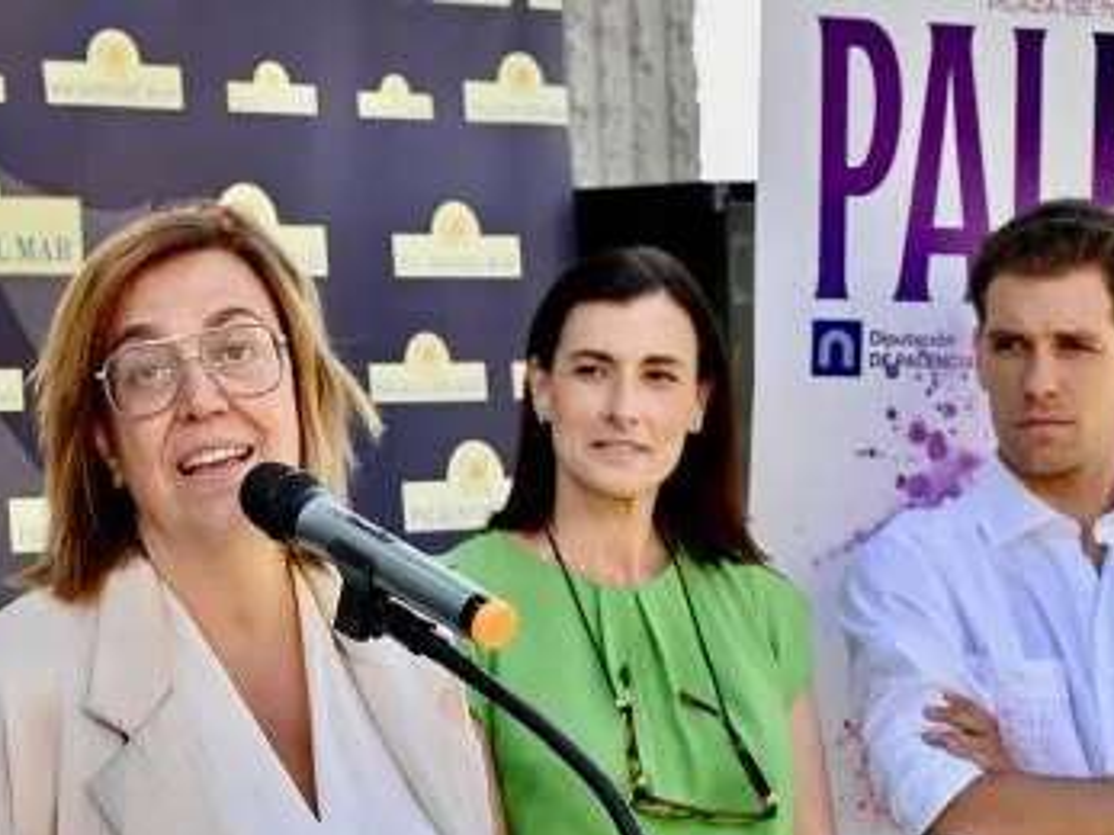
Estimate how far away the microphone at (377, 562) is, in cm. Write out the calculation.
Opposite edges: (246, 474), (505, 645)
Physical size across the view ~ 22.7 cm
Apparent size = sqrt((505 - 246)**2 + (645 - 474)**2) = 310 px
Focal length ~ 6650 px
Distance = focal length * physical size / apparent size = 6650 * 22.7 / 310 = 487.0 cm
